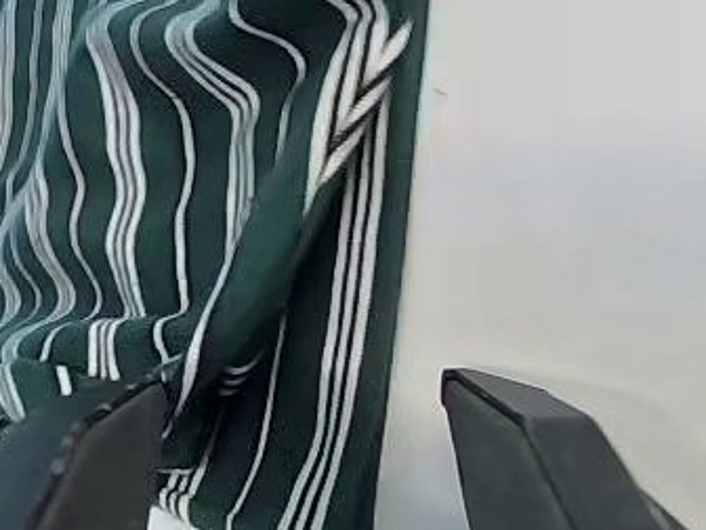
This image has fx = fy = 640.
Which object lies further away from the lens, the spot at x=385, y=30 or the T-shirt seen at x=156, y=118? the T-shirt seen at x=156, y=118
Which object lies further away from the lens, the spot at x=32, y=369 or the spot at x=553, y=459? the spot at x=32, y=369
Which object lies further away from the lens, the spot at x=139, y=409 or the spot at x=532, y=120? the spot at x=532, y=120
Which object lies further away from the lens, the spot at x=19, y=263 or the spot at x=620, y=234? the spot at x=19, y=263
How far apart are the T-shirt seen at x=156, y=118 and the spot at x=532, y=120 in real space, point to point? 9.2 centimetres
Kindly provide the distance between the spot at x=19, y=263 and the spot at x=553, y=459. 18.1 centimetres
